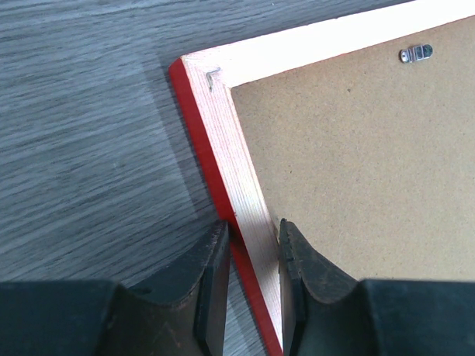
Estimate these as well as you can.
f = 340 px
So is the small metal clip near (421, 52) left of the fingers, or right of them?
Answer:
right
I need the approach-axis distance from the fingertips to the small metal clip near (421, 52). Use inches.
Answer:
3.8 inches
